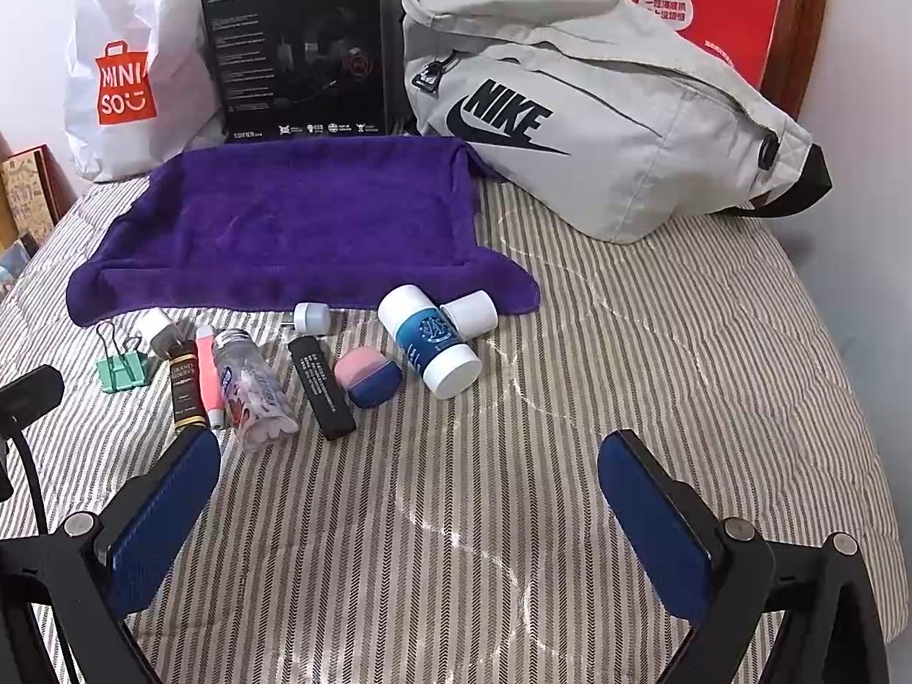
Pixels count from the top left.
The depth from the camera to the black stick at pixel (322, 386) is 10.8in.
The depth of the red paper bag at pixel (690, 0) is 13.0in.
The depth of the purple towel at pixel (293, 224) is 15.7in.
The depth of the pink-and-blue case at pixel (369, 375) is 10.7in.
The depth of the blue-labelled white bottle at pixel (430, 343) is 10.6in.
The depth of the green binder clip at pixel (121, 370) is 11.1in.
